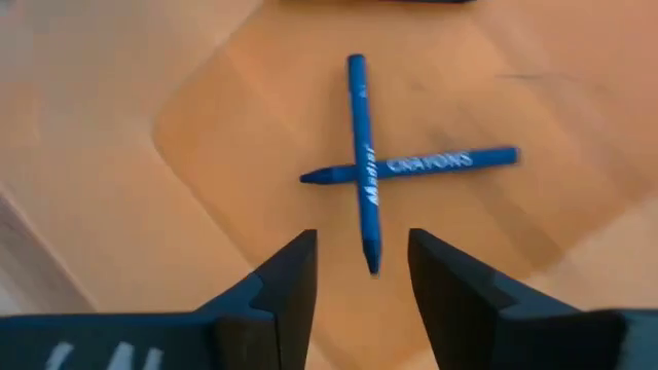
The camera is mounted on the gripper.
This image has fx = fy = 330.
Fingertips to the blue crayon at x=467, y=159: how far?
5.5 cm
